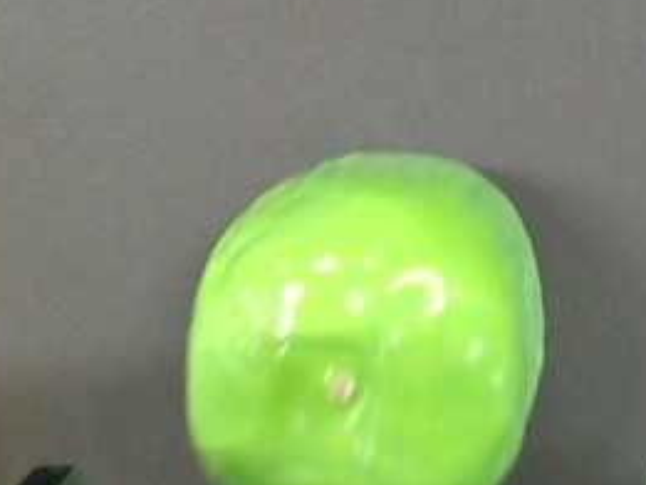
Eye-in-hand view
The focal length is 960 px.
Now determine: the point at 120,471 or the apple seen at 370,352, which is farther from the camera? the point at 120,471
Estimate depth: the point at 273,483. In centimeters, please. The point at 273,483 sits about 15.6 cm away.
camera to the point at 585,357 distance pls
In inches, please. Approximately 8.8 in.
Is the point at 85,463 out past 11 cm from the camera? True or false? True
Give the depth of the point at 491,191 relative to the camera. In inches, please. I'd say 8.2 in.
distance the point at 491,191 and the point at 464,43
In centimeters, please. 3.7 cm or so.
